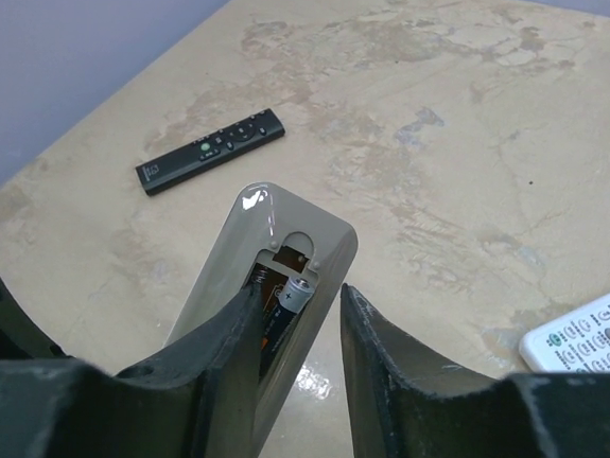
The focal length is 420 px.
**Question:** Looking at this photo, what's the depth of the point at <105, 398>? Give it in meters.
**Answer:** 0.041 m.

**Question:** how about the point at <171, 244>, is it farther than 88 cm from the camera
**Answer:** No.

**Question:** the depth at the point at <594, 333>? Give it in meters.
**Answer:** 0.267 m.

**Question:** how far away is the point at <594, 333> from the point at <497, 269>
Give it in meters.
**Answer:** 0.078 m.

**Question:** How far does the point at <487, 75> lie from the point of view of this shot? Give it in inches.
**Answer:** 17.8 in.

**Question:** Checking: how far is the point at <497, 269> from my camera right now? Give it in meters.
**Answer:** 0.323 m.

